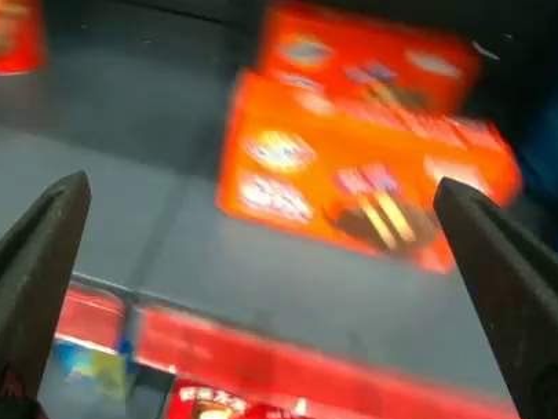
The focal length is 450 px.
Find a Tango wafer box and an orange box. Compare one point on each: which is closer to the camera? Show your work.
Tango wafer box: pixel (210, 415), depth ≈ 53.1 cm
Orange box: pixel (338, 163), depth ≈ 29.1 cm
Compare the depths: 29.1 < 53.1
Answer: orange box
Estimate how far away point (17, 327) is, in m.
0.079
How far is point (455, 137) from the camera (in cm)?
28.1
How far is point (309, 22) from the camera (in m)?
0.409
